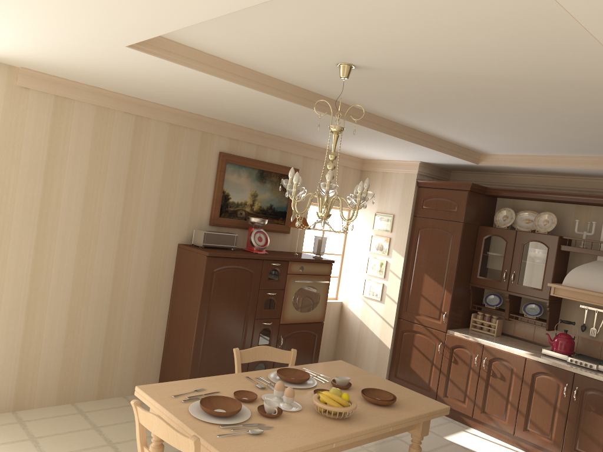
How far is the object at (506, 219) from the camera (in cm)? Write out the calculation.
Endpoints: (494, 217), (515, 217)
Real size ≈ 21.6 cm
Apparent size = 515 − 494 = 21 px
Focal length ≈ 520 px
Distance = focal length × real size / apparent size = 520 × 21.6 / 21 = 534.9 cm
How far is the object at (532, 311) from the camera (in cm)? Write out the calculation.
Endpoints: (522, 310), (543, 310)
Real size ≈ 20.6 cm
Apparent size = 543 − 522 = 21 px
Distance = focal length × real size / apparent size = 520 × 20.6 / 21 = 510.1 cm
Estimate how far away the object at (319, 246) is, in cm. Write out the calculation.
Endpoints: (320, 236), (318, 257)
Real size ≈ 21.3 cm
Apparent size = √((320 − 318)² + (257 − 236)²) = 21 px
Distance = focal length × real size / apparent size = 520 × 21.3 / 21 = 527.4 cm
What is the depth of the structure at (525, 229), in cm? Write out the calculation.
Endpoints: (516, 229), (534, 230)
Real size ≈ 17.7 cm
Apparent size = √((534 − 516)² + (230 − 229)²) = 18 px
Distance = focal length × real size / apparent size = 520 × 17.7 / 18 = 511.3 cm
